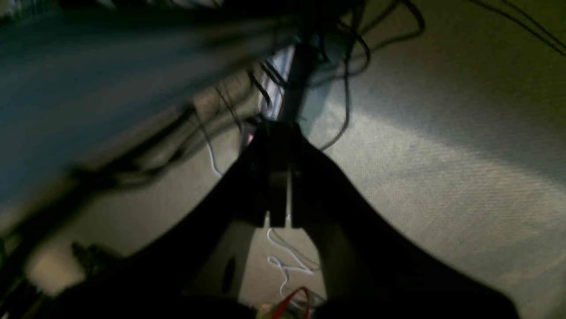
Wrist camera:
Input: Is pixel (223, 242) nearer than 3 centimetres to the camera or not?
a) No
b) Yes
Output: a
